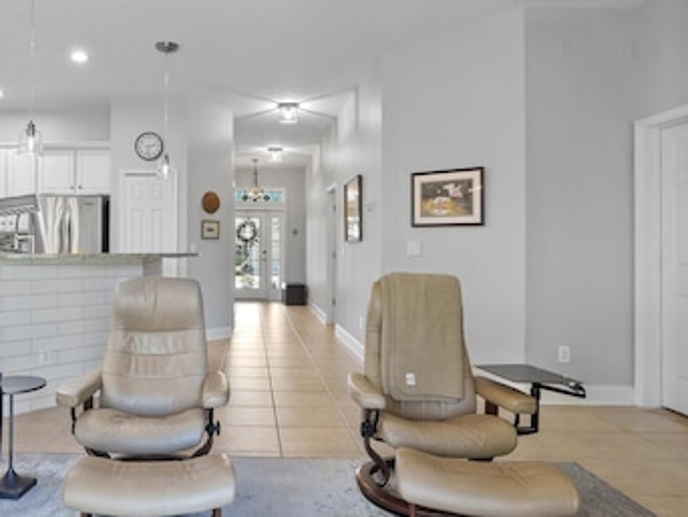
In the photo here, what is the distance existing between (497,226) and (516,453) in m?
1.67

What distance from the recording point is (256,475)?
8.63 feet

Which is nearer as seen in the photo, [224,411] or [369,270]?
[224,411]

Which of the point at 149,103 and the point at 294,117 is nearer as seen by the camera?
the point at 149,103

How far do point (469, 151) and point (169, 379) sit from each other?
2946mm

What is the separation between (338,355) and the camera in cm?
578

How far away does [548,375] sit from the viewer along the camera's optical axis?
2.76m

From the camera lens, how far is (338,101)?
6.45 meters

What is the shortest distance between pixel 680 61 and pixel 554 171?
982 mm

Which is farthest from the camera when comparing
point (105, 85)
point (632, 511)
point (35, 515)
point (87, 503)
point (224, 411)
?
point (105, 85)

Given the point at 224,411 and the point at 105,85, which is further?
the point at 105,85

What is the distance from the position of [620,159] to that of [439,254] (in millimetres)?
1415

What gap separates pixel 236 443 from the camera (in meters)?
3.04

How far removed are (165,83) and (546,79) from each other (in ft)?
11.6

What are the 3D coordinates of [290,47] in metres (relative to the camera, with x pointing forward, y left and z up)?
(4.56, 0.52, 1.87)

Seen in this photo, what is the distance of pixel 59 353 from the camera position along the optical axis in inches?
140

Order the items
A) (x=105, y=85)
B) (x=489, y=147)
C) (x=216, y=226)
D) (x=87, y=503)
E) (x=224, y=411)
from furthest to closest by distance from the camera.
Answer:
(x=216, y=226)
(x=105, y=85)
(x=489, y=147)
(x=224, y=411)
(x=87, y=503)

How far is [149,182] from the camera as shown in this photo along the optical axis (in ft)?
18.9

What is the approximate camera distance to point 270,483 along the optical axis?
2.56m

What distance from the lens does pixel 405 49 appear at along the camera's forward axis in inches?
179

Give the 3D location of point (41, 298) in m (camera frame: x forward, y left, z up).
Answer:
(3.41, 2.22, -0.30)

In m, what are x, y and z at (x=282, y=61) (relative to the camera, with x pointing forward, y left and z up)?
(4.90, 0.64, 1.88)

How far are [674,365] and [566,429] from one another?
3.45ft
